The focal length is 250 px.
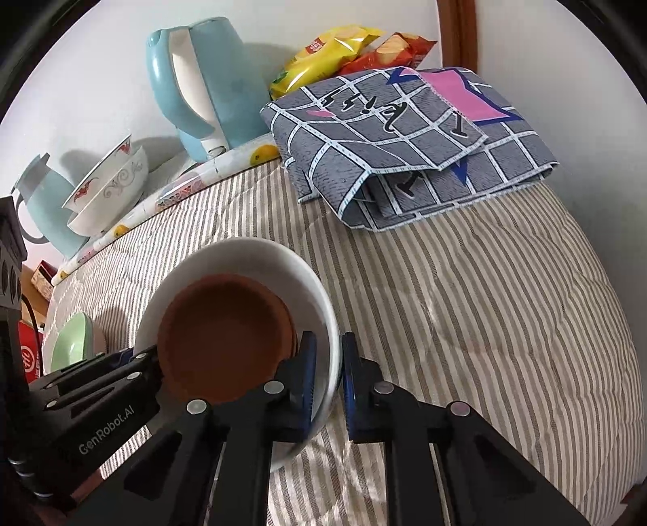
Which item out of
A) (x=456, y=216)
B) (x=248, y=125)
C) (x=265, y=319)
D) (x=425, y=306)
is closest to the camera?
(x=265, y=319)

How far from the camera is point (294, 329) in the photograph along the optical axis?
0.120 meters

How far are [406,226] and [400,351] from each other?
0.310 ft

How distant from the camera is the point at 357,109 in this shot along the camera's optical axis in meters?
0.198

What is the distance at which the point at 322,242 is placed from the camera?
19.2 cm

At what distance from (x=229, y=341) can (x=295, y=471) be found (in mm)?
89

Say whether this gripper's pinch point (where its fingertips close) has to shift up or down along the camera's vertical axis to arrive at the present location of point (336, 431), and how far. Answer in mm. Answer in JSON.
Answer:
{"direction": "down", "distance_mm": 53}

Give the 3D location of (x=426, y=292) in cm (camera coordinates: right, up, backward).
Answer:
(6.5, -1.1, -15.6)

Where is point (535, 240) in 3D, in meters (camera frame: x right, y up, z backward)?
(0.175, 0.030, -0.156)

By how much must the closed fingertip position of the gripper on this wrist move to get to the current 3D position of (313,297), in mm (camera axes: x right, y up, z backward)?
(-8, 26, 14)

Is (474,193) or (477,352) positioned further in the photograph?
(474,193)

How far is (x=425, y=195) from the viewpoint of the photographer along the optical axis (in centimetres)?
18.5

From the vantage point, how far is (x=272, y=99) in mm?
274

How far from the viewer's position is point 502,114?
0.173 meters

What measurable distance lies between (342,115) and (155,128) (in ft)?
1.263

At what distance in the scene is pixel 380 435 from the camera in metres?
0.063

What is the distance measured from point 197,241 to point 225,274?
0.133 m

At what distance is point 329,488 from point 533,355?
15.2 centimetres

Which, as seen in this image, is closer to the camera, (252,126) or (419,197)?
(419,197)

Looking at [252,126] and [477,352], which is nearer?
[477,352]

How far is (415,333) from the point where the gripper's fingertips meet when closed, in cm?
5.4

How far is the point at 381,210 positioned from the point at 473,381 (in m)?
0.136

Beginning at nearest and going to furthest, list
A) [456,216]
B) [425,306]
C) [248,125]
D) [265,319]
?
1. [265,319]
2. [425,306]
3. [456,216]
4. [248,125]

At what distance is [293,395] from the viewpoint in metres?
0.075

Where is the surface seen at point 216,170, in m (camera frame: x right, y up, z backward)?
(-0.130, 0.122, -0.249)

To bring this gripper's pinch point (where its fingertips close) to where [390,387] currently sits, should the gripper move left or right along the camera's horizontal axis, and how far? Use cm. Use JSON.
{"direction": "right", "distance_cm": 2.0}

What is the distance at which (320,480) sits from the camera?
0.358 ft
